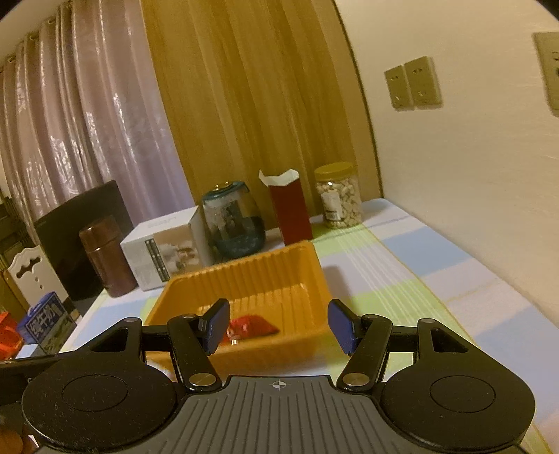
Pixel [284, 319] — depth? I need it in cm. Roughly 38.0 cm.
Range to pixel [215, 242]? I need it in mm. Looks like 596 mm.
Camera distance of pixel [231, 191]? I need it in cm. Roughly 54.4 cm.
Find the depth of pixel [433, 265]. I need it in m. About 0.381 m.
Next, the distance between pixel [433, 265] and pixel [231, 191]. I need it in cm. approx 41.8 cm
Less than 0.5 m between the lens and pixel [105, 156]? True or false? false
